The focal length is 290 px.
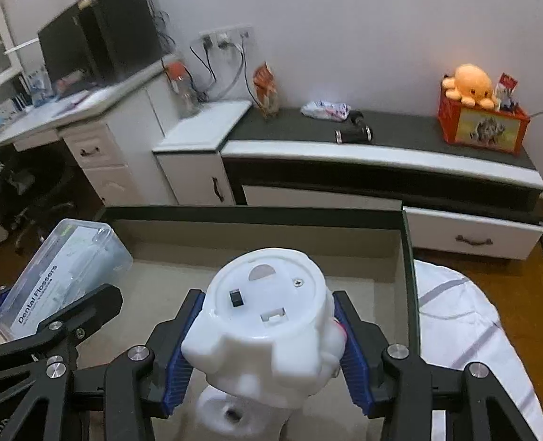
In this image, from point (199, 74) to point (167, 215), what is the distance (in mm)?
1153

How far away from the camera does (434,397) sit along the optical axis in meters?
0.061

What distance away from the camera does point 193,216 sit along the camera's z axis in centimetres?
24.6

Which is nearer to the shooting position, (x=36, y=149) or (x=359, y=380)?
(x=359, y=380)

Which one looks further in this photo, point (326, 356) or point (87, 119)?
point (87, 119)

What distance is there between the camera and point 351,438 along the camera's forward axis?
0.140 m

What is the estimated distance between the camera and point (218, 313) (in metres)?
0.085

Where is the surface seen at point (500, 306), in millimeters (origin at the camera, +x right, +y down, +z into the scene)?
(842, 310, 786)

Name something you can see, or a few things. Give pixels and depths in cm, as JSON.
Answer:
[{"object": "low black-and-white cabinet", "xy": [384, 156], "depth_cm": 84.5}, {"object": "monitor", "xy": [81, 43], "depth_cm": 79.0}, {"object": "white striped cover", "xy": [469, 326], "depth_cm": 17.4}, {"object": "open drawer", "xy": [474, 232], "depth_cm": 83.3}, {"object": "orange plush octopus", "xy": [471, 85], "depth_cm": 69.3}]

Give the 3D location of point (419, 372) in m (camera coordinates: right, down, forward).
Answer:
(0.041, 0.041, 0.064)

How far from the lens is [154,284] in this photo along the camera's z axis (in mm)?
251

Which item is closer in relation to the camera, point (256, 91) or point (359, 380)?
point (359, 380)

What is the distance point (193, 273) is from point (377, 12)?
3.472 feet

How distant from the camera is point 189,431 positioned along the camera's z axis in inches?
6.13

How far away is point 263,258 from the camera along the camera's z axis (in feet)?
0.345

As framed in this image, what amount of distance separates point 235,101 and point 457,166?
953mm

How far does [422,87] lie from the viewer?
0.939m

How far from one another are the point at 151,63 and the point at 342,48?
769 millimetres
